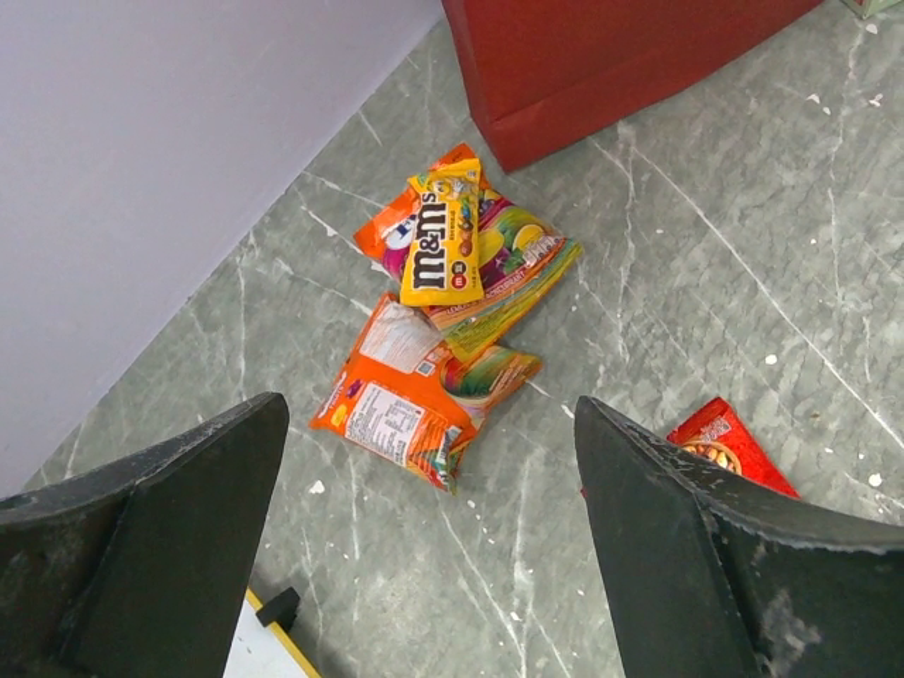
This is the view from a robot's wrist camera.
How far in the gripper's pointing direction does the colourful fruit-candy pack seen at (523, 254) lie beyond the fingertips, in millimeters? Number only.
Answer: 256
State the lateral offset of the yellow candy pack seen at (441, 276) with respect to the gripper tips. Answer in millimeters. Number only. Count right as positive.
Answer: -12
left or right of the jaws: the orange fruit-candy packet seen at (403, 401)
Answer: left
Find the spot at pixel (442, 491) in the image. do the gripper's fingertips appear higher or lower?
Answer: higher
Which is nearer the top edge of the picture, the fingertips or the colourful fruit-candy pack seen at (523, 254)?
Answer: the colourful fruit-candy pack seen at (523, 254)
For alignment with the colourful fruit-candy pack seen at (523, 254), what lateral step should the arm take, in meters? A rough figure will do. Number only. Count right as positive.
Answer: 0.05
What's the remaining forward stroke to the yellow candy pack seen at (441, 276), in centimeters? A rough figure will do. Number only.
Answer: 24
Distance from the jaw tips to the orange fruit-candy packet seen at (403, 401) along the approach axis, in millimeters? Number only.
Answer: 153
